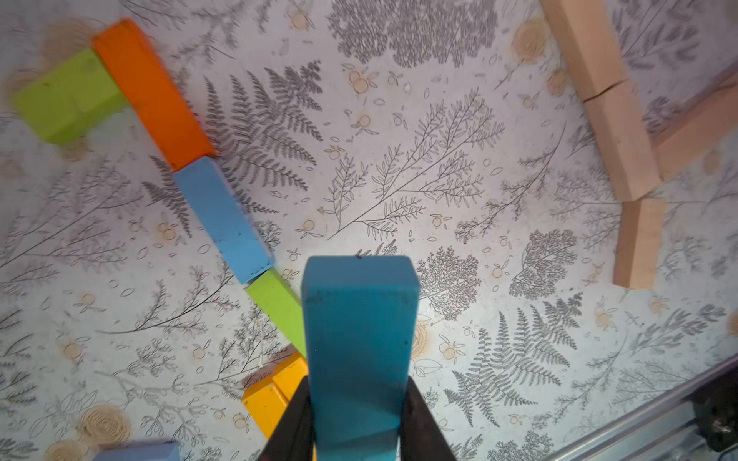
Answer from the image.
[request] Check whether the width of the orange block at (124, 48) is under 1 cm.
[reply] Nope
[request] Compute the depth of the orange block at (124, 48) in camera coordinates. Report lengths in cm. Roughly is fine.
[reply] 17 cm
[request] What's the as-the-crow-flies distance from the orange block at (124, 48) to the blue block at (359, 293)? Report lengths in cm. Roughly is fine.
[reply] 22 cm
